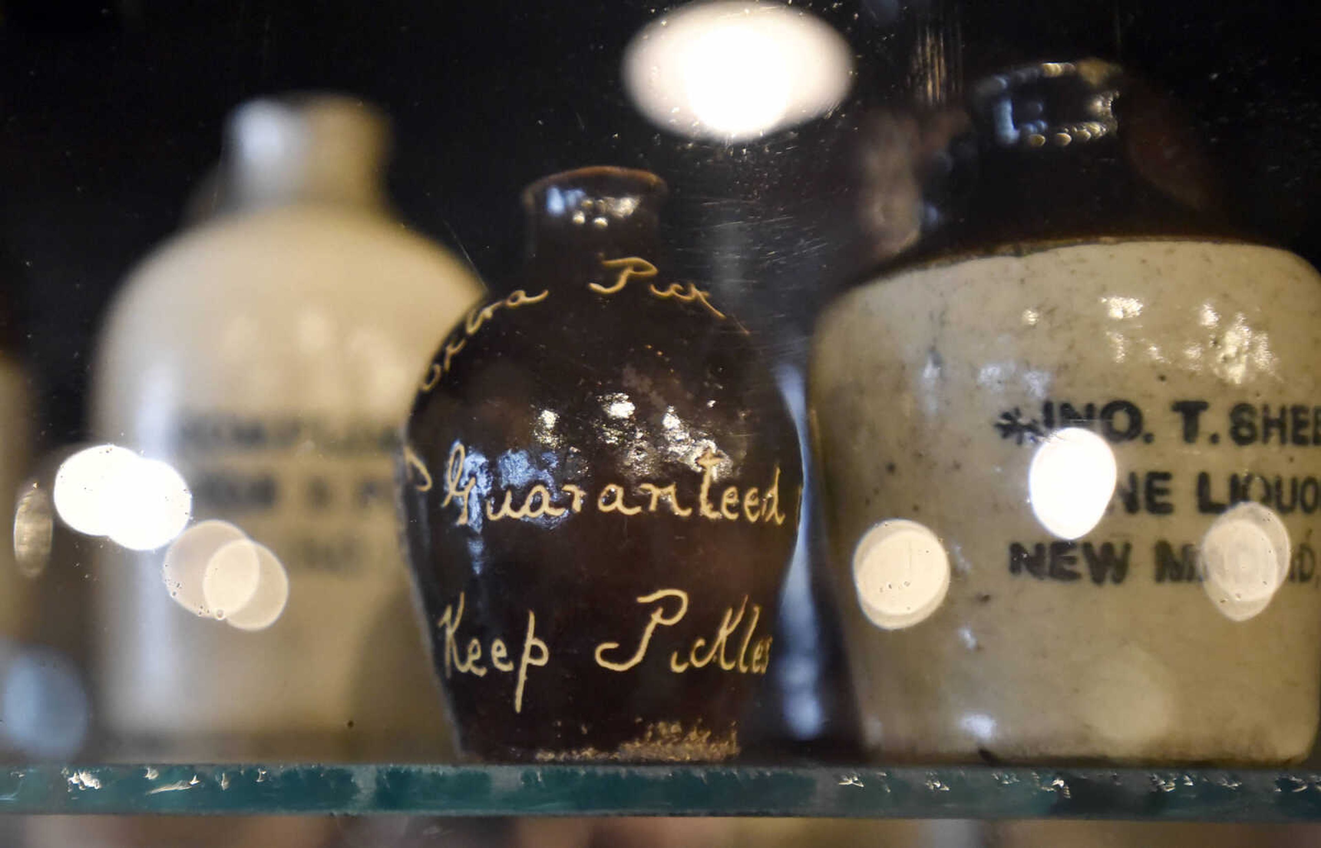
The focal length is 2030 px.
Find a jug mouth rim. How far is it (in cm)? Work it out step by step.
Location: (597, 173)
Edges: (523, 189), (662, 179)
Span in the image = sqrt((662 - 523)^2 + (189 - 179)^2) = 139 px
True span ≈ 2.1 cm
Distance from the camera = focal length * true span / span in the image = 2030 * 2.1 / 139 = 30.7 cm
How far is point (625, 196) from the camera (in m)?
0.302
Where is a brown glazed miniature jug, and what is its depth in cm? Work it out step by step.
Location: (600, 497)
Edges: (596, 168), (600, 758)
Span in the image = sqrt((600 - 596)^2 + (758 - 168)^2) = 590 px
True span ≈ 8.2 cm
Distance from the camera = focal length * true span / span in the image = 2030 * 8.2 / 590 = 28.2 cm
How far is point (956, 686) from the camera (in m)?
0.291
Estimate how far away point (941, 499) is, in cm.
29.1
